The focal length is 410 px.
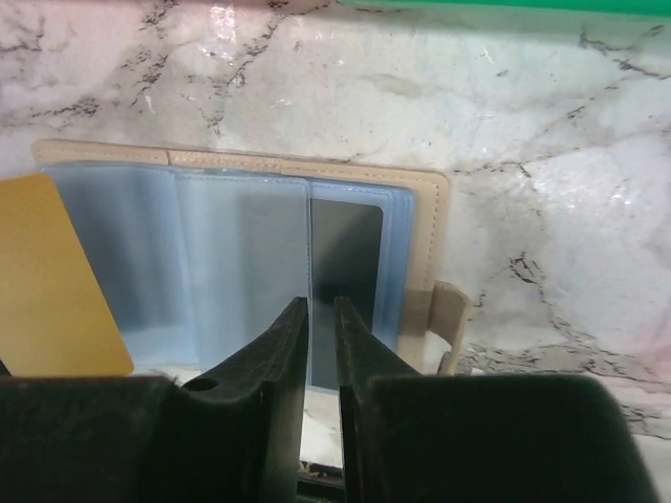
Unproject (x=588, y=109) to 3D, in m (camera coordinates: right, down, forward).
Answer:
(0.075, -0.043, 0.122)

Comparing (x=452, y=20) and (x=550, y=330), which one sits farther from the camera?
(x=550, y=330)

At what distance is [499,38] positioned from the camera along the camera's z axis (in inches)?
4.70

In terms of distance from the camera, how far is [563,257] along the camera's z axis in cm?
14.2

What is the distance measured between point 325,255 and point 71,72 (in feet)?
0.378

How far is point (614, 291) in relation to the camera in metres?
0.144

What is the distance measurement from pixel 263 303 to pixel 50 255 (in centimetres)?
7.5

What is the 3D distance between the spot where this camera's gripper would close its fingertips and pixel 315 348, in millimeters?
30

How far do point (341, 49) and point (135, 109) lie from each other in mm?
80

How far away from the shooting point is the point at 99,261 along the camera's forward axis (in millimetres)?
170

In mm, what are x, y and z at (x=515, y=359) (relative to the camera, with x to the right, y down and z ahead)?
(70, 42, 163)

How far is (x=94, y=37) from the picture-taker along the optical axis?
143mm

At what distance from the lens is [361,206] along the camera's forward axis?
0.470ft

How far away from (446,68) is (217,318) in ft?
0.427

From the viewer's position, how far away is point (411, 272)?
0.502 ft

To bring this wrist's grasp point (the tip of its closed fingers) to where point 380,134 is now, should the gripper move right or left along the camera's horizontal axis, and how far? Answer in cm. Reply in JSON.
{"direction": "right", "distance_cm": 2.0}

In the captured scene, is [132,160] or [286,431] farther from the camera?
[132,160]

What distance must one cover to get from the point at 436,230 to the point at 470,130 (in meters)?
0.035

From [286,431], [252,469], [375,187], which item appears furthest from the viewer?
[375,187]

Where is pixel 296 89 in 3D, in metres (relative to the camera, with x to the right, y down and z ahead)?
(-0.014, -0.055, 0.137)

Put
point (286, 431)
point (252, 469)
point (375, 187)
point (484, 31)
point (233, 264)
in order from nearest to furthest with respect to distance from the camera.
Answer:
point (252, 469) → point (286, 431) → point (484, 31) → point (375, 187) → point (233, 264)

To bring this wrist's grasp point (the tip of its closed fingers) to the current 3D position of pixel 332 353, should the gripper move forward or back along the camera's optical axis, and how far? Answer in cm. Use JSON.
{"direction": "forward", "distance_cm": 2.2}

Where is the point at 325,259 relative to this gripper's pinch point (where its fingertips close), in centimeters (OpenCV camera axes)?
(0.1, -1.8, 0.5)

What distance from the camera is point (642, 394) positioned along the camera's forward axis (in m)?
0.158

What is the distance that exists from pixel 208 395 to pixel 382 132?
101mm

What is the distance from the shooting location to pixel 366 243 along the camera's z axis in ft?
0.487

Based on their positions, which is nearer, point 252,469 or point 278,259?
point 252,469
